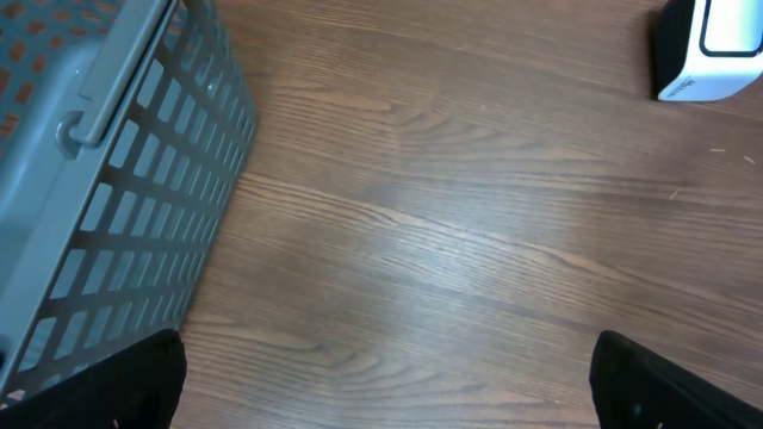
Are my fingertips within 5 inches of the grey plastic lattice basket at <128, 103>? no
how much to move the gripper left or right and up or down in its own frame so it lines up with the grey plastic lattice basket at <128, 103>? left 4.9 inches / up 1.5 inches
